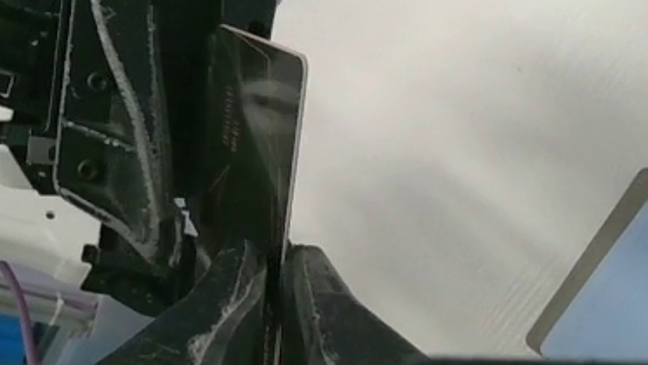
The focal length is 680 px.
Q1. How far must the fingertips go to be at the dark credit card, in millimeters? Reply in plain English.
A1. Straight-line range from the fingertips to the dark credit card: 40 mm.

